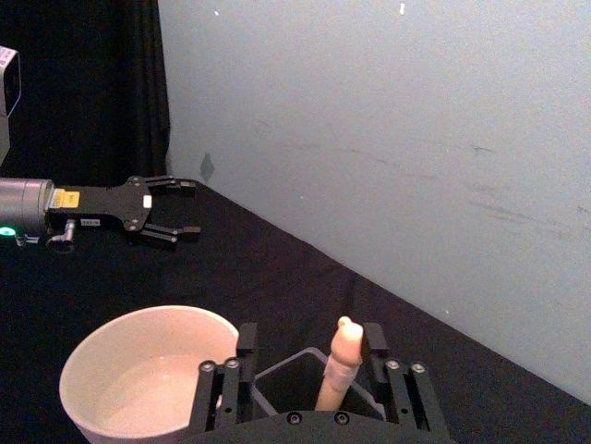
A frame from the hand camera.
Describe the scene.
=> A gripper's black jaws are at the bottom of the view, on either side of a pale, beige object with a rounded top. A round whitish bowl and a dark square container sit on black cloth beside a grey wall. Another robot arm with a black two-fingered gripper reaches in from the left.
Range to the spot at pixel column 472, row 195?
=> About 410 millimetres.
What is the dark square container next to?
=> A round whitish bowl
Estimate the camera's range to the point seen at column 151, row 370.
=> About 320 millimetres.
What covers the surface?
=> Black cloth
Which is closest to the camera between the spot at pixel column 331, row 362 and the spot at pixel column 509, row 55?
=> The spot at pixel column 331, row 362.
How far is the point seen at column 151, row 370 away from the spot at pixel column 331, row 362?
=> About 206 millimetres.
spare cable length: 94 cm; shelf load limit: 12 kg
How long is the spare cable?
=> 94 cm
